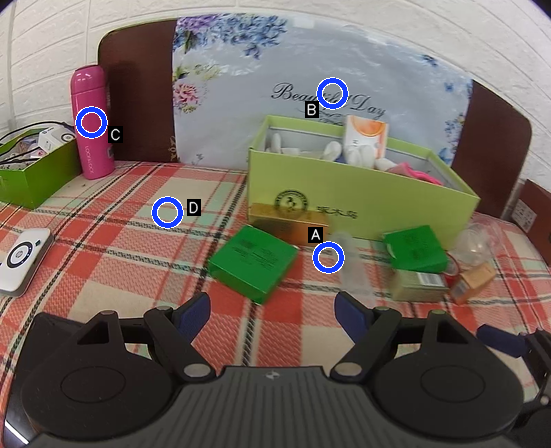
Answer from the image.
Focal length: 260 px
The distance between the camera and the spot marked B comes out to 32.6 centimetres.
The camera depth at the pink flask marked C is 30.6 centimetres.
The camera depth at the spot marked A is 25.9 centimetres.
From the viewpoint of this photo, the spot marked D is 28.8 centimetres away.
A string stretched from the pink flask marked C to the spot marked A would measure 40.4 centimetres.
